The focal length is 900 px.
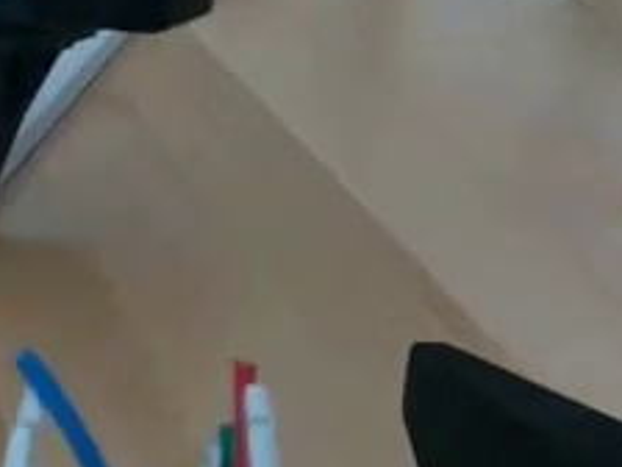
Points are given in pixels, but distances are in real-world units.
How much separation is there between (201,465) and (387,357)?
61 millimetres

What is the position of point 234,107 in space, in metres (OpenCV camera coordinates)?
(-0.029, -0.047, 0.339)

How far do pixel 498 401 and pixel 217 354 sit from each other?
164 millimetres

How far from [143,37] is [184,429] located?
19.8 cm

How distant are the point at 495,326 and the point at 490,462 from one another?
176mm

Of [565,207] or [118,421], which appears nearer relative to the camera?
[118,421]

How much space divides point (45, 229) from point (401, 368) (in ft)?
0.387

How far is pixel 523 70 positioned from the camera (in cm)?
36.6

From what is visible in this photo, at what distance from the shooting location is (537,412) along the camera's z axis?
91 mm

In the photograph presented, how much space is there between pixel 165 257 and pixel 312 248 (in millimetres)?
45

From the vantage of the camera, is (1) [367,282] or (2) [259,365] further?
(1) [367,282]

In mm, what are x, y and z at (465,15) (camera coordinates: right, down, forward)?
(62, -91, 397)

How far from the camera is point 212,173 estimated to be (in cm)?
30.8

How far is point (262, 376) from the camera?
0.246m

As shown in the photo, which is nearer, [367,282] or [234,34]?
[367,282]

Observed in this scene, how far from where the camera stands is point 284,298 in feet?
0.880

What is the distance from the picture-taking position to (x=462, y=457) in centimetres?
9.9

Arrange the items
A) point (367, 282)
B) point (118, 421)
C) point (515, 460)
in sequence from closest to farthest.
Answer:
point (515, 460) < point (118, 421) < point (367, 282)

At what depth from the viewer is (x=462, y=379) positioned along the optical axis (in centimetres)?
9.9

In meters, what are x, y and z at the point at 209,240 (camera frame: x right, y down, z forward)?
(-0.033, 0.002, 0.284)

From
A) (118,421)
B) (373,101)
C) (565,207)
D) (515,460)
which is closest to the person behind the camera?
(515,460)

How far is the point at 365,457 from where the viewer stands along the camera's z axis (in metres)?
0.230

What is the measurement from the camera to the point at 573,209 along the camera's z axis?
12.08 inches
